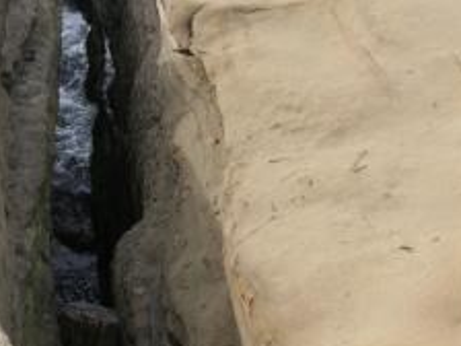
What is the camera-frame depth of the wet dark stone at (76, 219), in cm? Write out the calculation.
Edge pixels: (71, 188), (74, 250)
Actual size across the view ~ 31.1 cm
Size in pixels = sqrt((74 - 71)**2 + (250 - 188)**2) = 62 px
Focal length ~ 910 px
Depth = focal length * actual size / size in pixels = 910 * 31.1 / 62 = 456.5 cm
